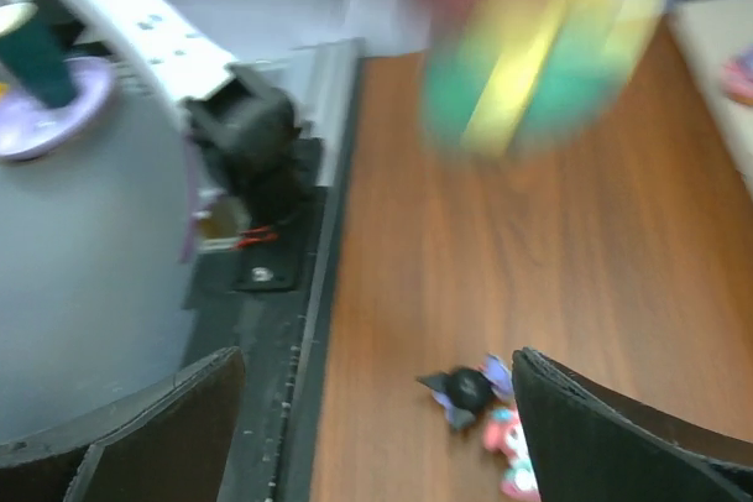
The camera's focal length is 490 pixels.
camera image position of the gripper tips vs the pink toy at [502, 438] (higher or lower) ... higher
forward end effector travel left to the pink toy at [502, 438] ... 5.1cm
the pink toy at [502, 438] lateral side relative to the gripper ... right
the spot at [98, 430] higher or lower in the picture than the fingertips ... lower
